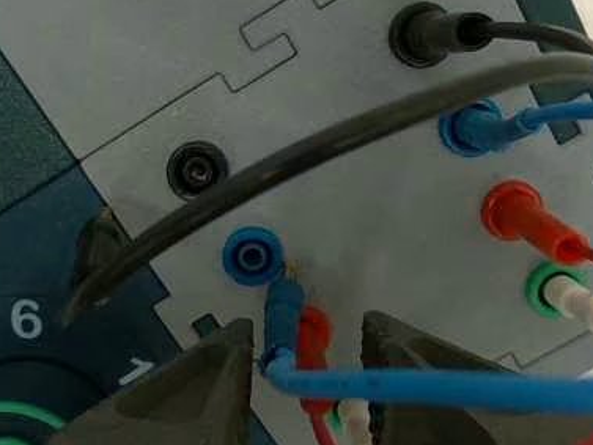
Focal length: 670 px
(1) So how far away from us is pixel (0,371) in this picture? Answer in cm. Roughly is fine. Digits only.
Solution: 15
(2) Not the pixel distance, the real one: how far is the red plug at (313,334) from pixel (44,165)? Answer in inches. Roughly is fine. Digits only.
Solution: 3
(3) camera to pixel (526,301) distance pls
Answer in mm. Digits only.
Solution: 163
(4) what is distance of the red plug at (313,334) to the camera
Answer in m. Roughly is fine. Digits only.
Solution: 0.16
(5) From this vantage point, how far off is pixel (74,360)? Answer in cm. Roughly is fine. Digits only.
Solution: 16
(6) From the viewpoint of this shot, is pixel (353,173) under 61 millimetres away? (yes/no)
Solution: No
